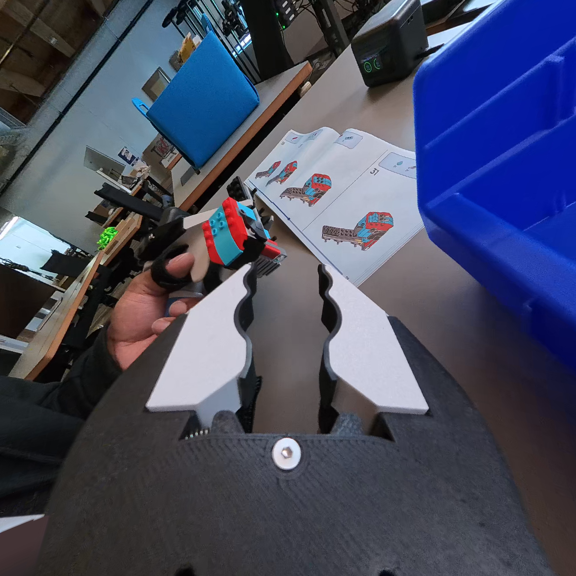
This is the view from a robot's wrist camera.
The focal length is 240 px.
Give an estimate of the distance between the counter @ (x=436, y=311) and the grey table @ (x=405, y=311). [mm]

~17 mm

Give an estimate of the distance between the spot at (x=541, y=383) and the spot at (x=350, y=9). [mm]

~3584 mm

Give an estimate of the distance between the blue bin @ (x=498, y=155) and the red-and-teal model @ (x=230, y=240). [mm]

~141 mm

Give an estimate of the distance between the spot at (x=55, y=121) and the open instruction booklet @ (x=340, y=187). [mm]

~6952 mm

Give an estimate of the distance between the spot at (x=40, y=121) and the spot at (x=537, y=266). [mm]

~7208 mm

